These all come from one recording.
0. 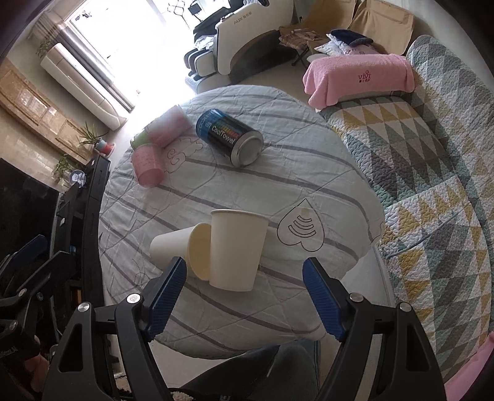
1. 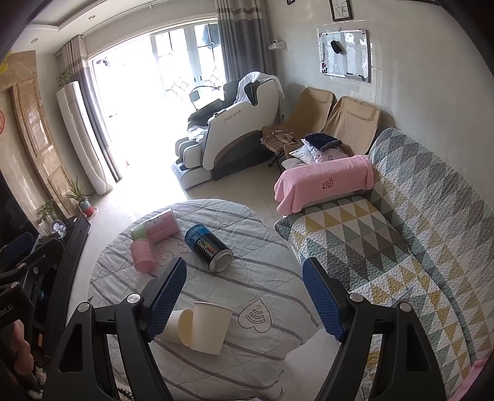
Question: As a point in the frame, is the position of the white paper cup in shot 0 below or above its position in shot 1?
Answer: above

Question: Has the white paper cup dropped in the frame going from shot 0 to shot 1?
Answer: yes

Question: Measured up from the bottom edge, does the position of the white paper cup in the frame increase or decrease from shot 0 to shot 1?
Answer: decrease

